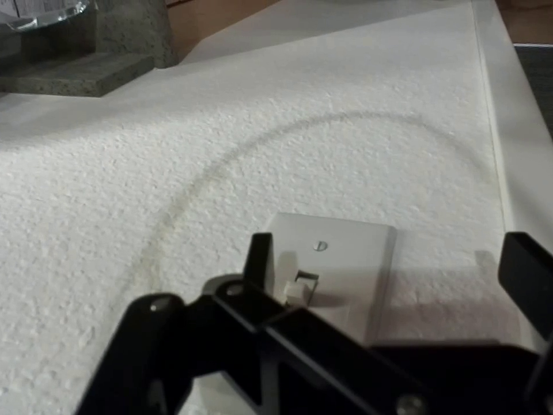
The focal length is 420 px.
**Between the surface at (376, 288) and the surface at (257, 324), what's the distance (m)? No need to be exact. Number only.**
0.10

**i need the depth for the surface at (376, 288)
(Unit: m) No need to be exact. Number only.**
0.18

**Does the surface at (54, 116) lie farther from the camera than the surface at (465, 242)? Answer yes or no.**
Yes.

**What's the z-distance of the surface at (272, 142) from the camera (m)? No need to be exact. Number only.**
0.33

